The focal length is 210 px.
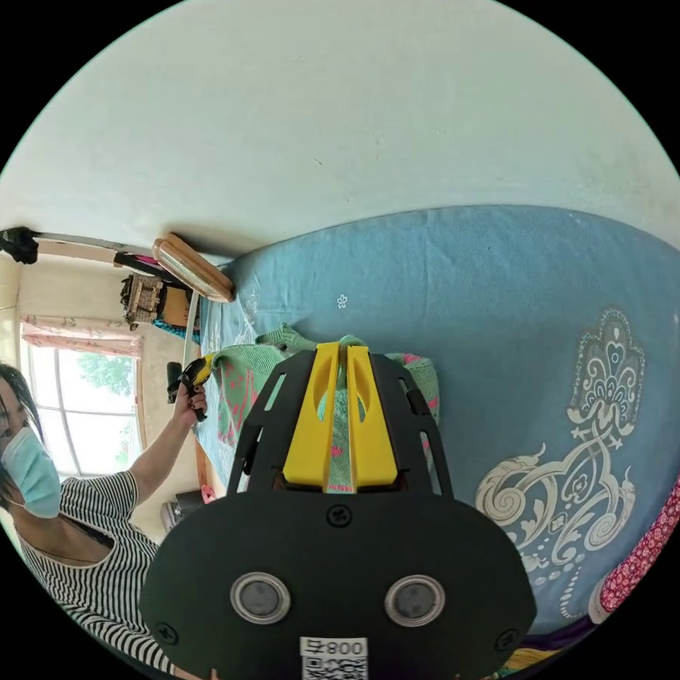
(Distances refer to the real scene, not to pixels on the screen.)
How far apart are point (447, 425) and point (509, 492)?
0.362 ft

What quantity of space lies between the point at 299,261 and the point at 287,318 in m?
0.119

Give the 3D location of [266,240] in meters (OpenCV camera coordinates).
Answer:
(-0.194, -0.264, 0.514)

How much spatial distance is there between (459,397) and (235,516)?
0.752ft

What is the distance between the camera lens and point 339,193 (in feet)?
0.905

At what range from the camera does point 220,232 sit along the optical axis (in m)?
0.486

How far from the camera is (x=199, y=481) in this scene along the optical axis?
8.540 feet

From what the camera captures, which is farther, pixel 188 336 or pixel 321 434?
pixel 188 336

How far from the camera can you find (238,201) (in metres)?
0.329

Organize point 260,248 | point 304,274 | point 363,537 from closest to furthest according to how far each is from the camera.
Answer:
point 363,537 < point 304,274 < point 260,248

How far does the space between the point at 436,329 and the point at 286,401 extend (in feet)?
0.663

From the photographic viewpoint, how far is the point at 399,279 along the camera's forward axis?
0.265 m

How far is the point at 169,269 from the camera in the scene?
704 millimetres

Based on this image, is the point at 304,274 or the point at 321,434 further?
the point at 304,274

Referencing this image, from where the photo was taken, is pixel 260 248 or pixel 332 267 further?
pixel 260 248

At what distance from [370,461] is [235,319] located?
702mm

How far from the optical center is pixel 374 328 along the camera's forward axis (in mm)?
286

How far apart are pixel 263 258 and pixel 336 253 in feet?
0.971

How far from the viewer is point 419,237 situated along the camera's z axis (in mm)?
248

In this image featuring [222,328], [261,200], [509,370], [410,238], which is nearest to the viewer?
[509,370]

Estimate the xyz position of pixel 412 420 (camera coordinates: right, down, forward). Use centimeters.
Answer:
(2.7, 3.0, 7.4)

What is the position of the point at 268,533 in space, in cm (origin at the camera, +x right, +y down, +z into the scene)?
(-1.8, 4.6, 3.7)

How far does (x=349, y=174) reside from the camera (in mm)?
230
